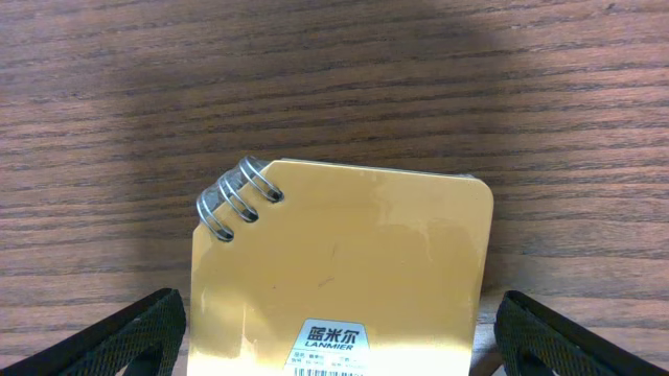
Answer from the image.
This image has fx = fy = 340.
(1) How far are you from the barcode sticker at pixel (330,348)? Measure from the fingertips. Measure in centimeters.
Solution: 1.1
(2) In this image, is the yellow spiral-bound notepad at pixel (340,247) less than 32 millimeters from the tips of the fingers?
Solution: yep
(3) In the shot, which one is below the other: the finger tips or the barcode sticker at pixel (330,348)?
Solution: the barcode sticker at pixel (330,348)
